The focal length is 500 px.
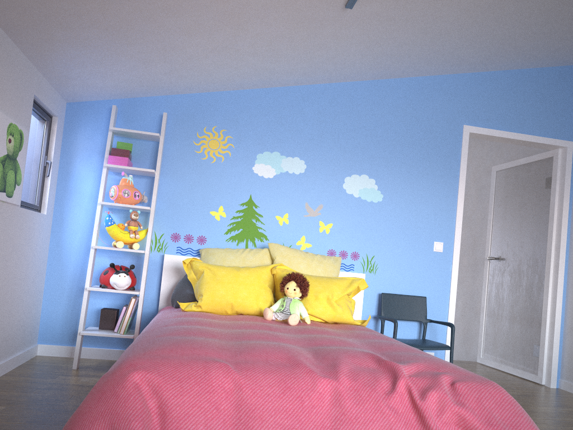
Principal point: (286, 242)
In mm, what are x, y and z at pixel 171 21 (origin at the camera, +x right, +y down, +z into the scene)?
(-609, -1167, 2622)

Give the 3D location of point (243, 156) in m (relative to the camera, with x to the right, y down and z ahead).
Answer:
(-0.34, -0.67, 3.84)

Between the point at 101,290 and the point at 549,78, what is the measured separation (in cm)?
406

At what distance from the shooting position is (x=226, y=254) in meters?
3.54

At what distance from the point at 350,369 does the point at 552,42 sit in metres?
3.21

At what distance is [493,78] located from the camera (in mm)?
4216

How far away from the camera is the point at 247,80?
367 cm

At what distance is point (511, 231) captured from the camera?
16.0ft

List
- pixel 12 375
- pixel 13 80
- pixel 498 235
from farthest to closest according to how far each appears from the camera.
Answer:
pixel 498 235
pixel 12 375
pixel 13 80

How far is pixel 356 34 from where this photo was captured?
3.10 m

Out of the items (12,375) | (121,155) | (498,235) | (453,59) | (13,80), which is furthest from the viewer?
(498,235)

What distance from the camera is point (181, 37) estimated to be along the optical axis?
9.28 feet

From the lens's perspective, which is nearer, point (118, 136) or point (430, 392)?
point (430, 392)

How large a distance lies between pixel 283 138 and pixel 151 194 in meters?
1.11

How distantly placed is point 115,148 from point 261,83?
1186mm

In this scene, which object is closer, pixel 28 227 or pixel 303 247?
pixel 28 227

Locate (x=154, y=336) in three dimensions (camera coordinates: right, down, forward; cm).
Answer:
(-58, 42, 219)

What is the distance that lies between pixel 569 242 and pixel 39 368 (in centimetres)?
426

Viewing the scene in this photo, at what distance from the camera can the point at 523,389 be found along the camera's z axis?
4.02 m

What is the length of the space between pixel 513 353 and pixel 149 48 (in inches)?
160

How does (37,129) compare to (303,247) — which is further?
(303,247)

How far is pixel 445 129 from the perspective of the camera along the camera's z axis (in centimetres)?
413

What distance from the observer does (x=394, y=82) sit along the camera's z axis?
4070mm
